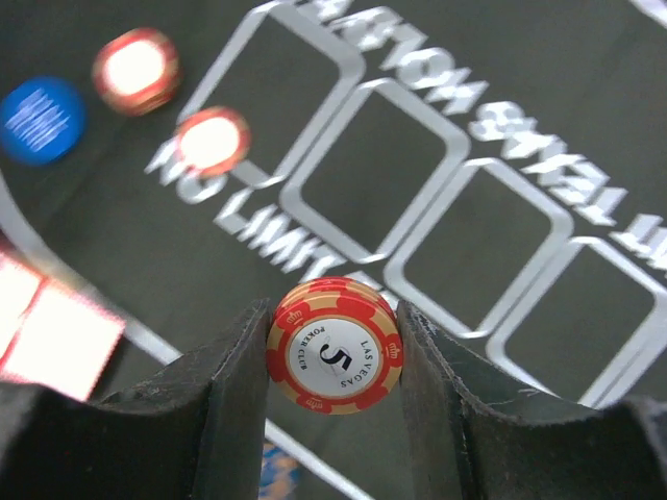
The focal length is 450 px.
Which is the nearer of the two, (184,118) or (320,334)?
(320,334)

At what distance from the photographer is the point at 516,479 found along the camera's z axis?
3.0cm

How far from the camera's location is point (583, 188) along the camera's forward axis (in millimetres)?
267

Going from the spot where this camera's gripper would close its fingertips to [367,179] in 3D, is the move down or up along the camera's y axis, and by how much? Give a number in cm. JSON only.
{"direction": "up", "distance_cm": 7.1}

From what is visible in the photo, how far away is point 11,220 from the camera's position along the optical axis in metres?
0.293

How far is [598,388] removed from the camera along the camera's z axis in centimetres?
27.4

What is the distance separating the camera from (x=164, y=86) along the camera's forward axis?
26.7 centimetres

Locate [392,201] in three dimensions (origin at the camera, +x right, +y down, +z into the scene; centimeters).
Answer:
(3.6, -2.9, 27.6)

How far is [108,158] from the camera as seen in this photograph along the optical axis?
11.24 inches

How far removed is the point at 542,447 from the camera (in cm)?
3.1

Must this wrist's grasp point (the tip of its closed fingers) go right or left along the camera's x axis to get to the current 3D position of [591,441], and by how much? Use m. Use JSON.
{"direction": "right", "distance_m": 0.018}

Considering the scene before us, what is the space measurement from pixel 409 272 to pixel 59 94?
243 mm

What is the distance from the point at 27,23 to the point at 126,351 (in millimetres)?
215

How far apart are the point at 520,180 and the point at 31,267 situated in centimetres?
30.6

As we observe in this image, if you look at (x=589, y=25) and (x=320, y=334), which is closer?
(x=320, y=334)

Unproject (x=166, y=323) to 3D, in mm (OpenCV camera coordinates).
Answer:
(-107, 47, 290)

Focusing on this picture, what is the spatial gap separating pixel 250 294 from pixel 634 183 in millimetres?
242

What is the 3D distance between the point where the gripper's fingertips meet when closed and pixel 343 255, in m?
0.134

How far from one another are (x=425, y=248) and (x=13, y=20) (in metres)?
0.293

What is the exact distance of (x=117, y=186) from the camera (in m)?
0.286

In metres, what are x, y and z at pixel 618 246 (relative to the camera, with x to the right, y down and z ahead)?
(0.172, -0.002, 0.268)

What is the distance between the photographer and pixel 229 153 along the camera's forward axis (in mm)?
276

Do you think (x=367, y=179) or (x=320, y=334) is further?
(x=367, y=179)

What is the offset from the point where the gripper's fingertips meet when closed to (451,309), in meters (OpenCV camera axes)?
(0.073, 0.009, 0.130)

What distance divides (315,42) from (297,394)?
24.6cm
